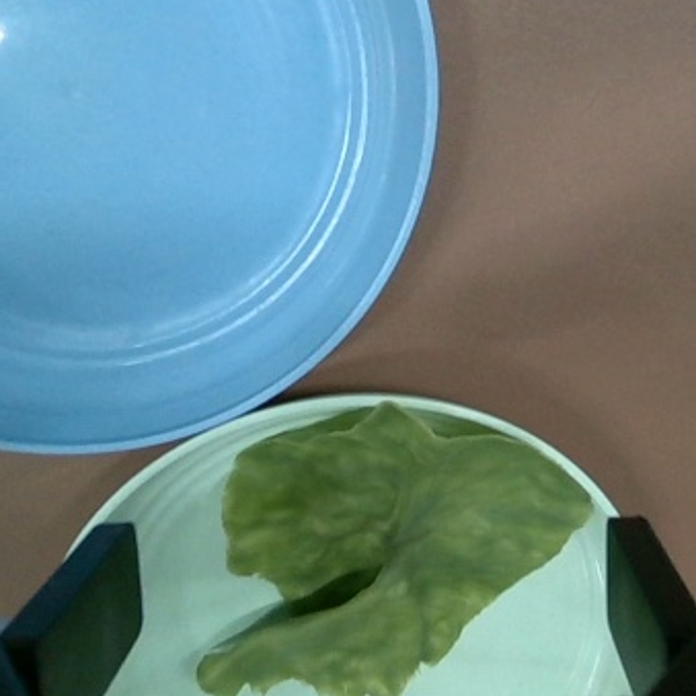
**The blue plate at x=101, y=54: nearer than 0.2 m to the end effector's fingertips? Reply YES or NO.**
YES

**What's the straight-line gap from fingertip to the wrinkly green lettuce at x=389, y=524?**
0.101 m

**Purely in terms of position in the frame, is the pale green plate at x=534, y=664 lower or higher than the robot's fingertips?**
lower

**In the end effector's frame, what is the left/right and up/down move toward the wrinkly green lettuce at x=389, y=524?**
0.001 m to the left, then 0.044 m down

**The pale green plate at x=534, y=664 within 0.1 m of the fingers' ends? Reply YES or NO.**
NO

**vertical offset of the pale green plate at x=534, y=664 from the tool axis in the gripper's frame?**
0.103 m down

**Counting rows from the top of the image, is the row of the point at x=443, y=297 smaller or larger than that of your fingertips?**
smaller

